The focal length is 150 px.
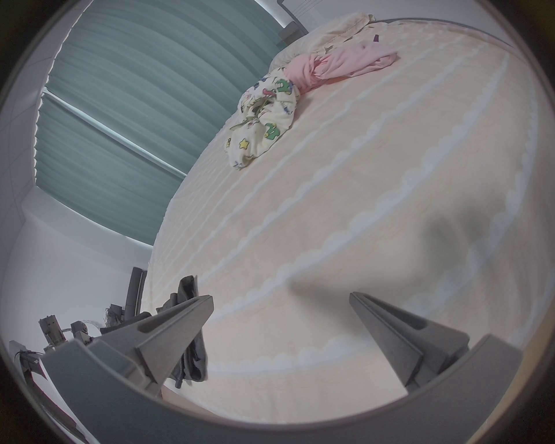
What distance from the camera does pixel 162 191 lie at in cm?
156.2

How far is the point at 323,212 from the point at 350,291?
77 millimetres

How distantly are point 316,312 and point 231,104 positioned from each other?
1.660 m

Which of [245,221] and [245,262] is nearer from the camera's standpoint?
[245,262]

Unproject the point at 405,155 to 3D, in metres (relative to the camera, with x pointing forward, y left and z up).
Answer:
(0.105, -0.119, 0.062)

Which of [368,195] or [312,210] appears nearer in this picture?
[368,195]

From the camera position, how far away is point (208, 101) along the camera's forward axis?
3.531 feet

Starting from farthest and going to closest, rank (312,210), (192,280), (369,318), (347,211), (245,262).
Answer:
(192,280) → (245,262) → (312,210) → (347,211) → (369,318)

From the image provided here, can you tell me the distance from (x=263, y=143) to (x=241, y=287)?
26.3cm

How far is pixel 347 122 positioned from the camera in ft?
0.554

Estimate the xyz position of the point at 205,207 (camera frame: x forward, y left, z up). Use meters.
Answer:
(0.396, 0.201, 0.041)

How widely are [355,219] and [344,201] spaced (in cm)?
2.3

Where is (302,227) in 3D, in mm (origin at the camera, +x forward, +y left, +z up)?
(155, -27, -5)

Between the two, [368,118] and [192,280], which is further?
[192,280]

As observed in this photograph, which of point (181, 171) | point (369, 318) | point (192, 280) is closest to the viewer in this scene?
point (369, 318)

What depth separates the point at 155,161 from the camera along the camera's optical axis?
1.276 meters

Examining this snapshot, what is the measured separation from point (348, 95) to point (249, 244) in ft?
0.950

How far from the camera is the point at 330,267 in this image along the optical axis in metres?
0.119

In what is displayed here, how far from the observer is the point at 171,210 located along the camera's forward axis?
0.986 meters

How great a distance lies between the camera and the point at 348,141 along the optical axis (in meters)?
0.155

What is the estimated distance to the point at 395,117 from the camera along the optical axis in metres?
0.122

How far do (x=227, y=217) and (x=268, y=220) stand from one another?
11.7cm

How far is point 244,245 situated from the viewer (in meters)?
0.208
